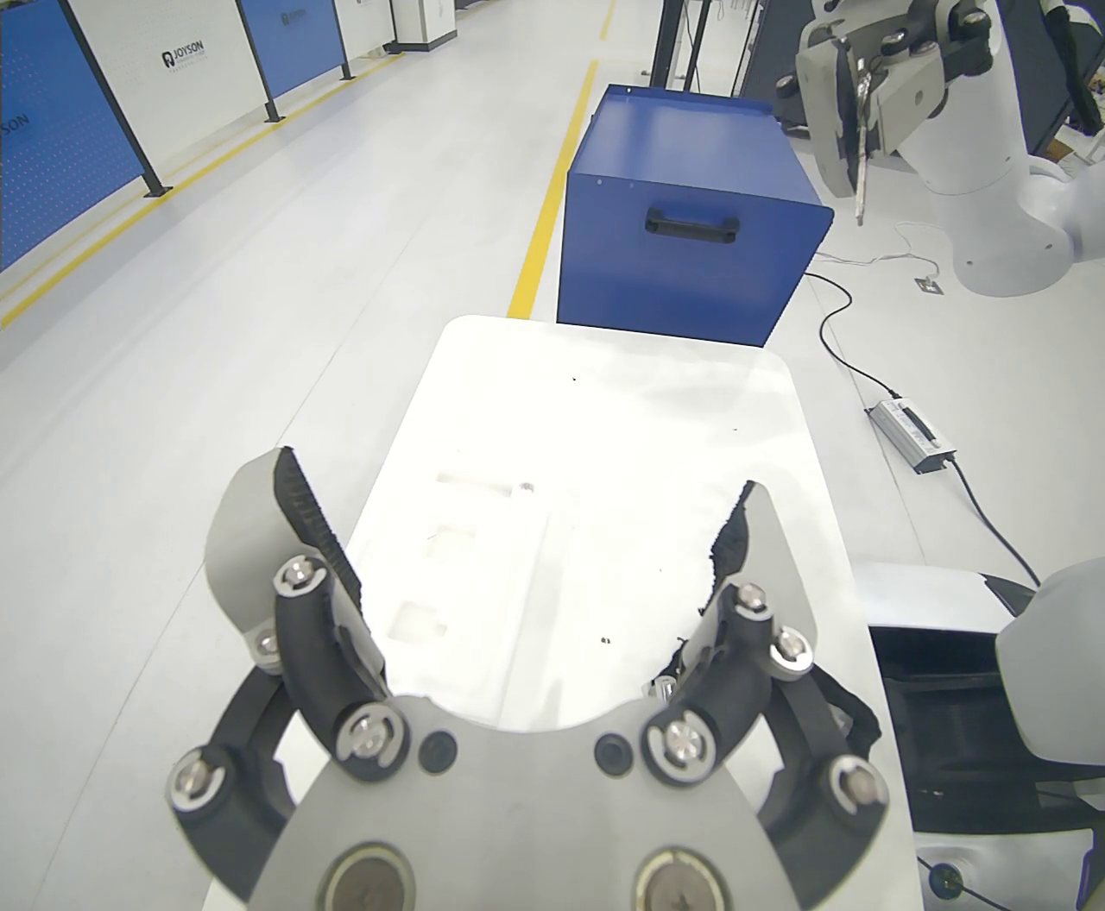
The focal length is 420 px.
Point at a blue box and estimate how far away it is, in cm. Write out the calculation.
Location: (696, 223)
Opposite edges: (565, 200), (826, 231)
Size in pixels = √((826 − 565)² + (231 − 200)²) = 263 px
Real size ≈ 40.5 cm
Depth = focal length × real size / size in pixels = 420 × 40.5 / 263 = 64.7 cm
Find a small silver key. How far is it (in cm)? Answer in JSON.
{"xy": [865, 74], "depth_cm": 14.8}
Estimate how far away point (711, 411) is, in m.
0.630
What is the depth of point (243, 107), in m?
2.968
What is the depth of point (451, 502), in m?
0.492
